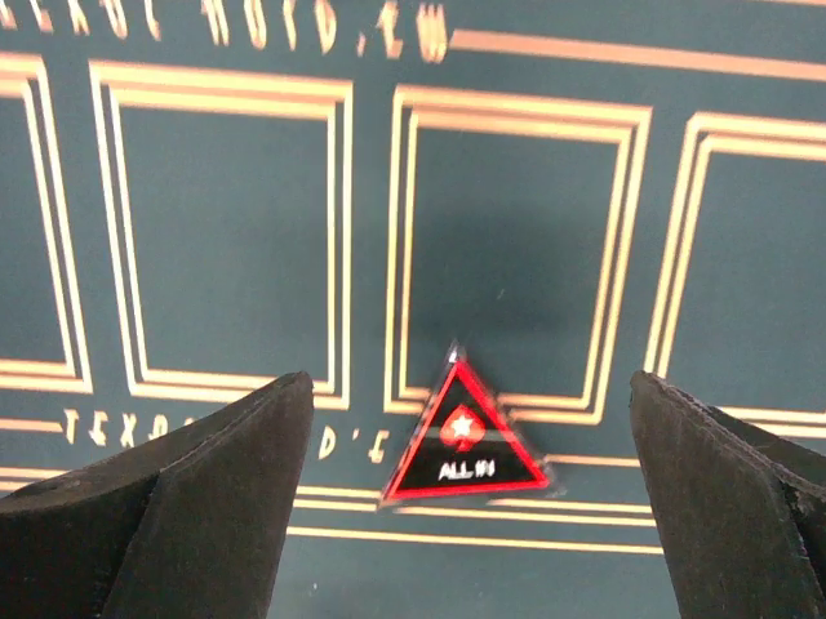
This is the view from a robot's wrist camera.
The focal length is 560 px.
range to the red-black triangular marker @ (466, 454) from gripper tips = 2.3 inches
